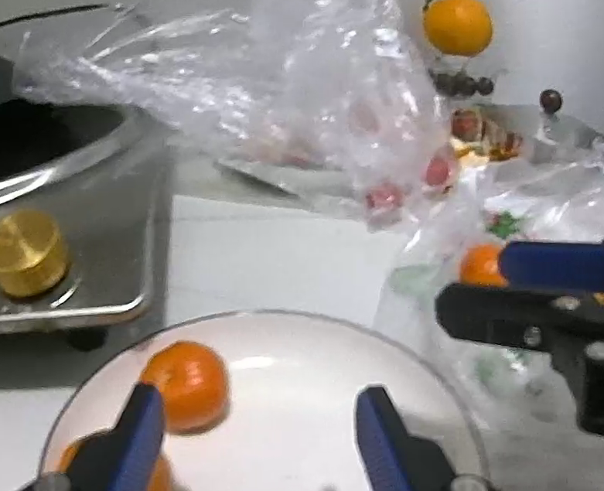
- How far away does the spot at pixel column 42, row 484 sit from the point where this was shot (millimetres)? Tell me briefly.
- Approximately 70 mm.
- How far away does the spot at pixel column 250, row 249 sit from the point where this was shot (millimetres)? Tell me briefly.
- Approximately 361 mm.
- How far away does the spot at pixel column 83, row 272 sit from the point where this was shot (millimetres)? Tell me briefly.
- Approximately 203 mm.
